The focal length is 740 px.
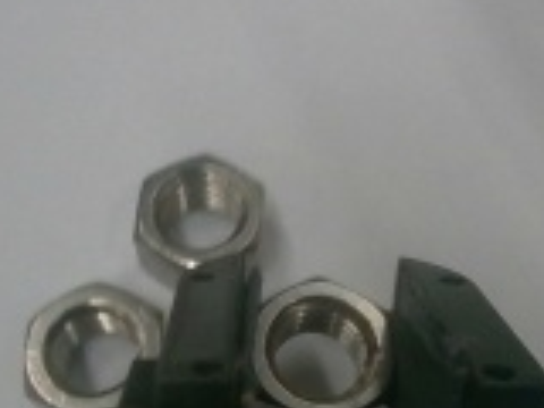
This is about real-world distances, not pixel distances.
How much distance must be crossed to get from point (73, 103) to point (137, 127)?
0.014 meters

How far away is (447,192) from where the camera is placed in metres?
0.138

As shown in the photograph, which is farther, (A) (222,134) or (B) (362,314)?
(A) (222,134)

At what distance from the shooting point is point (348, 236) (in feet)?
0.436

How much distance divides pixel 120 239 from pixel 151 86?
3.5cm

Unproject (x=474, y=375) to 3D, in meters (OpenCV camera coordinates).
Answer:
(0.019, 0.017, 0.071)

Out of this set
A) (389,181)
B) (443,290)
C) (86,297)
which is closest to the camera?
(443,290)

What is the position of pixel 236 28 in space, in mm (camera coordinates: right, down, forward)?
(-8, -36, 158)

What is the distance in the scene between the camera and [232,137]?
143 millimetres

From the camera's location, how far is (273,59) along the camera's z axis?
0.154 m

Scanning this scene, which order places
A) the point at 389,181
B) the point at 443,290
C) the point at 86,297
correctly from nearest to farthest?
1. the point at 443,290
2. the point at 86,297
3. the point at 389,181

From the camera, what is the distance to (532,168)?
0.141 m

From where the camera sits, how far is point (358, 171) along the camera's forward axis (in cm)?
14.0

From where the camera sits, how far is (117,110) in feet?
0.479

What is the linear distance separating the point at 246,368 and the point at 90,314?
43mm

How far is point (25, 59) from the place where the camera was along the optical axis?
15.2 cm

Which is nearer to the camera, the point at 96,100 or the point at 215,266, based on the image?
the point at 215,266

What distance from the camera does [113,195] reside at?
0.446 feet

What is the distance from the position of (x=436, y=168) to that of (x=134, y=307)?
63 mm

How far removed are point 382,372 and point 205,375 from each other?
0.029 meters

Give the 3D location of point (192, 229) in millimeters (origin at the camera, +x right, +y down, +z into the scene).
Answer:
(-14, 5, 132)
